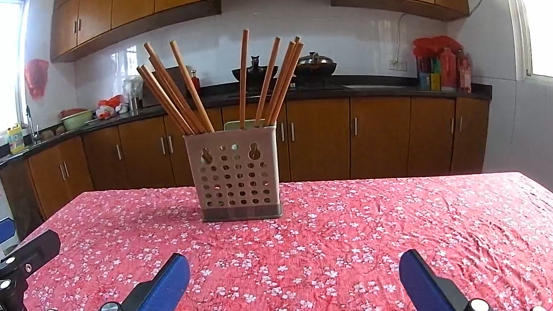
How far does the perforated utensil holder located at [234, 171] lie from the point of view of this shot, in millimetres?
Approx. 355 mm.
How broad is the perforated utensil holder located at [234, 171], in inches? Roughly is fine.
Approx. 5 in.
